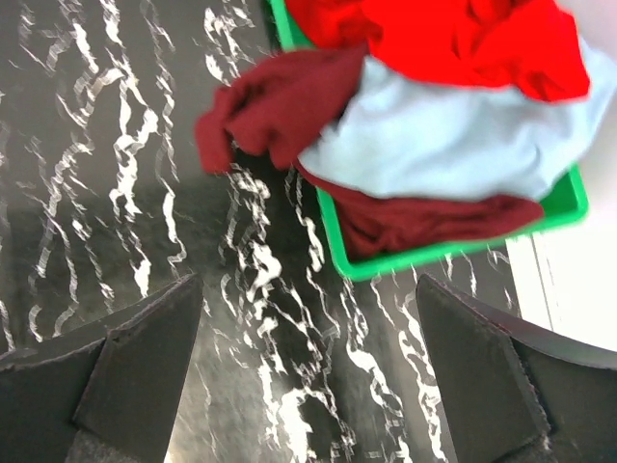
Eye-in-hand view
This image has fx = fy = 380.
- Say which is nearer to the lens: the surface at 159,91 or the surface at 54,440.
- the surface at 54,440
- Please compare the surface at 123,431 and the surface at 144,114 and say which is nearer to the camera.
- the surface at 123,431
- What's the 3D distance the surface at 144,114 to the surface at 159,91?
- roughly 3.0 centimetres
- Looking at this photo, what's the depth of the surface at 334,66?
- roughly 29.0 centimetres
- Which is the closer of the two, the surface at 575,78 or the surface at 175,264?
- the surface at 575,78
- What's the length of the vector from the surface at 334,66 to the surface at 175,264?
- roughly 24.3 centimetres
- Work out how far the surface at 123,431 is from the surface at 575,78.
- roughly 35.9 centimetres
